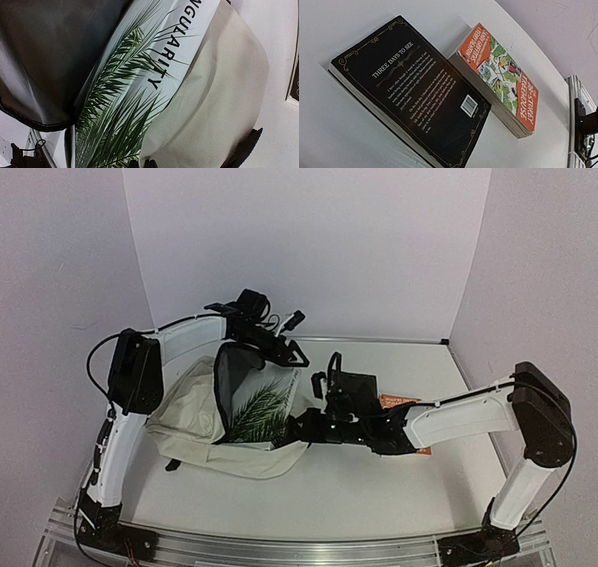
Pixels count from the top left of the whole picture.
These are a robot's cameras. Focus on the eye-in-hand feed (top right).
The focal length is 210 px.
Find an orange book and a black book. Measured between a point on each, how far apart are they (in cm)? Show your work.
Orange book: at (501, 76), depth ≈ 35.5 cm
Black book: at (412, 98), depth ≈ 26.2 cm
Difference in the image plane ≈ 15.4 cm
Depth difference = 35.5 − 26.2 = 9.3 cm
Straight-line distance = √(difference in the image plane² + depth difference²) = √(15.4² + 9.3²) = 18.0 cm
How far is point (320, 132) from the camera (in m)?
0.203
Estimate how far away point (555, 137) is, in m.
0.437
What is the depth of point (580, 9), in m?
0.440
